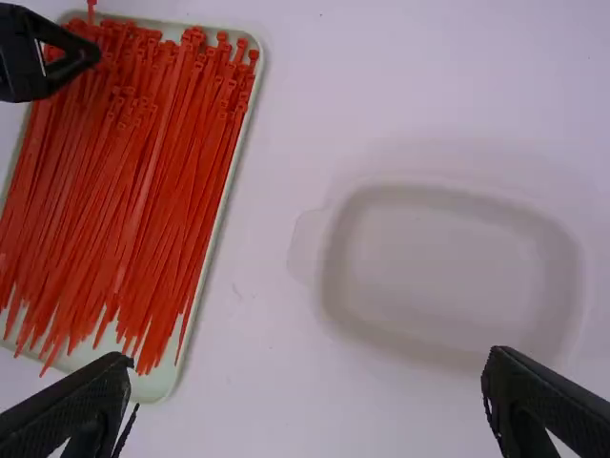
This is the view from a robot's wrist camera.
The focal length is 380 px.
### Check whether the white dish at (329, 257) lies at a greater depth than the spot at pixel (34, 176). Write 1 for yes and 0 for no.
0

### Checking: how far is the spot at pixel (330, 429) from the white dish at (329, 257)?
About 15.2 cm

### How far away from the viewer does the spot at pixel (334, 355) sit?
About 32.8 cm

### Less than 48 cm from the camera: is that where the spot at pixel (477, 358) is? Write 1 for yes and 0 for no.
1

